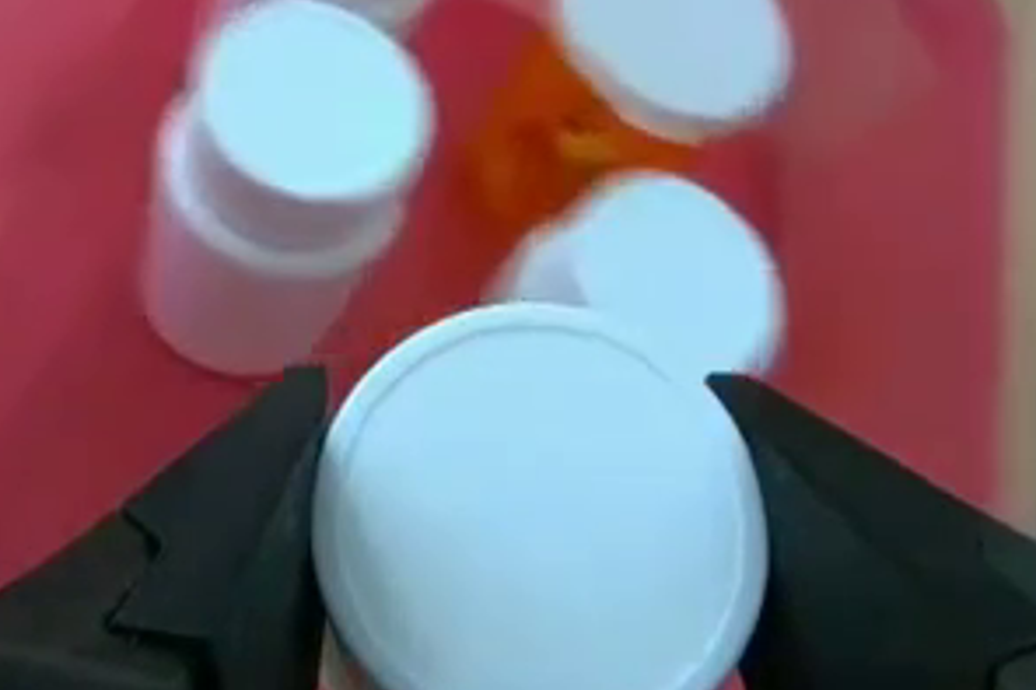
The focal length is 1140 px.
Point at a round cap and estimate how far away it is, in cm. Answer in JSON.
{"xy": [309, 82], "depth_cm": 17.3}
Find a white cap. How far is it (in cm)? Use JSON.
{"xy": [670, 15], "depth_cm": 20.5}
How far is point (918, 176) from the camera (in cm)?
24.5
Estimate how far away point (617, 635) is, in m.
0.084
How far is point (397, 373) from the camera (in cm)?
9.2
